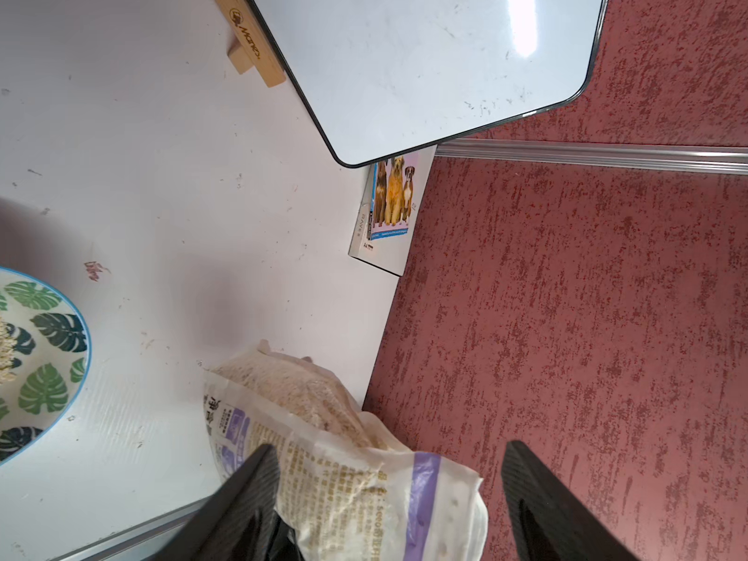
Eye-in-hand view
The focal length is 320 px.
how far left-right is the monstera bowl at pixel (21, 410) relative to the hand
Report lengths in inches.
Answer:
Close to 9.6in to the left.
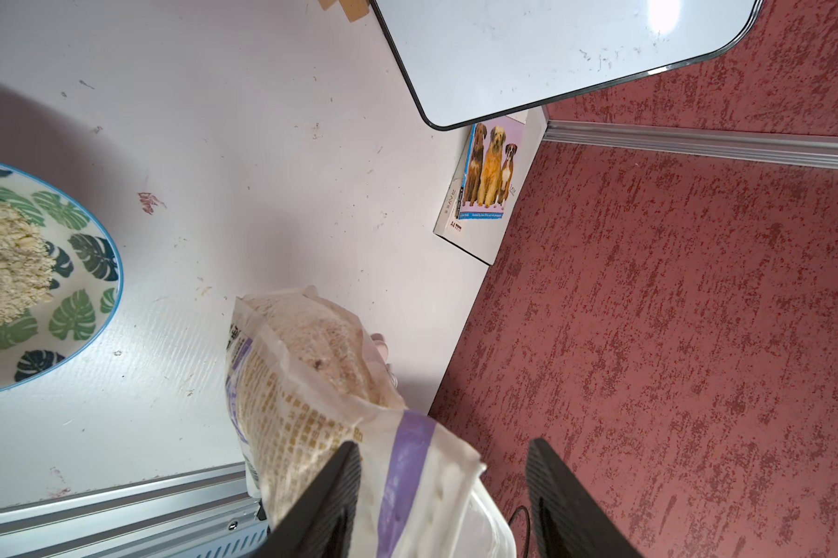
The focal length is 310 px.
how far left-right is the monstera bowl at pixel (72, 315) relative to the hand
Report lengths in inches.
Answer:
Close to 9.3in to the left.
